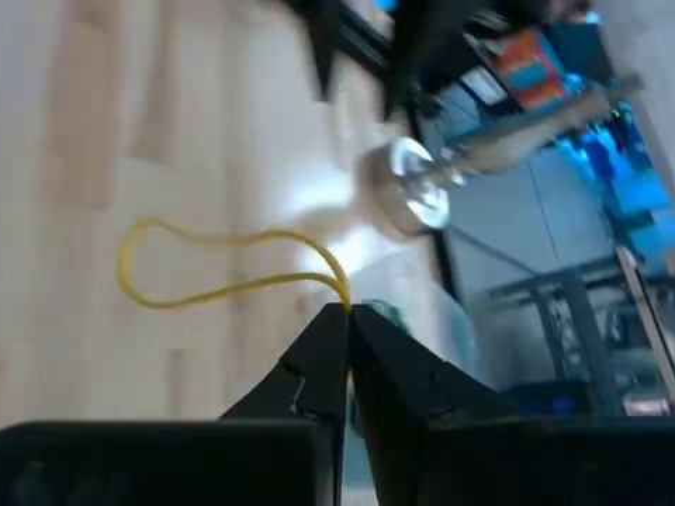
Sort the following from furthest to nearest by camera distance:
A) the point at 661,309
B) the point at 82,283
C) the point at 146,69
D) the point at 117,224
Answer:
the point at 661,309
the point at 146,69
the point at 117,224
the point at 82,283

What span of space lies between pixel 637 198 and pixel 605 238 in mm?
523

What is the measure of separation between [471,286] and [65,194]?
291.5 cm

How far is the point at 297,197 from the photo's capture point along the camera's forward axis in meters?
0.43

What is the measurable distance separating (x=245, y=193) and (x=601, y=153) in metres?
4.73

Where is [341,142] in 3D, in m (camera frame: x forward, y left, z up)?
(0.531, -0.003, 0.128)

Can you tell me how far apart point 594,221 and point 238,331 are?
4.76 metres

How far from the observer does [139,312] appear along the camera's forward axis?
0.27 m

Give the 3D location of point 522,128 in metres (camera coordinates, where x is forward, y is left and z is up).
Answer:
(0.503, -0.199, 0.135)

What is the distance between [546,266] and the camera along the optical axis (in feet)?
13.51

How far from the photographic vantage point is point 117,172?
0.29 metres

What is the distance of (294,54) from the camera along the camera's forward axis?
0.51 m

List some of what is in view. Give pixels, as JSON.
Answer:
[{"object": "yellow band", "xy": [235, 279]}]

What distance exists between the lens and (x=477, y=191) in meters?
3.53

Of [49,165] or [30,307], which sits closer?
[30,307]

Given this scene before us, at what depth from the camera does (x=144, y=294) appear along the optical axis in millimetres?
278

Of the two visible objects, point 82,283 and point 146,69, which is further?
point 146,69

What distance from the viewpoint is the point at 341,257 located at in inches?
18.01
